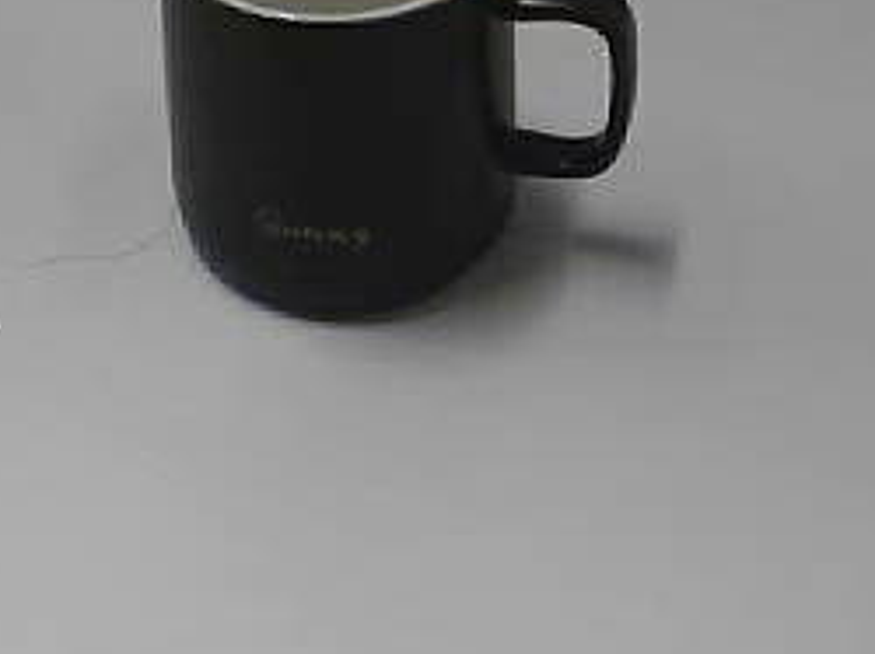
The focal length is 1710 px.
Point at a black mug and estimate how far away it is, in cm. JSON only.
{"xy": [337, 64], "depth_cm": 37.0}
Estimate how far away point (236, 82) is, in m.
0.381
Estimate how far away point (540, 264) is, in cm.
44.1
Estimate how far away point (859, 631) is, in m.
0.374
